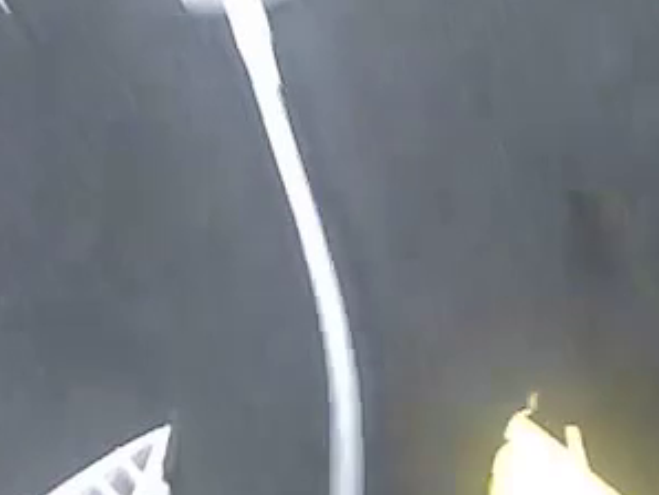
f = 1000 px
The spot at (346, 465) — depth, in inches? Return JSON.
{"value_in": 7.2}
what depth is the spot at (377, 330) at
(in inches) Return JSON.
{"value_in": 7.3}
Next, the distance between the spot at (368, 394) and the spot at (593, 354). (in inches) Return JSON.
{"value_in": 1.7}
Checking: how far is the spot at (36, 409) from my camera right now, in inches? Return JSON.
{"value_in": 7.1}
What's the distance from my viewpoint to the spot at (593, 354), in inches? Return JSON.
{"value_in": 7.3}
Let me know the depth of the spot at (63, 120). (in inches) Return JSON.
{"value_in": 7.2}
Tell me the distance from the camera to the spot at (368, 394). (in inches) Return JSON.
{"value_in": 7.3}
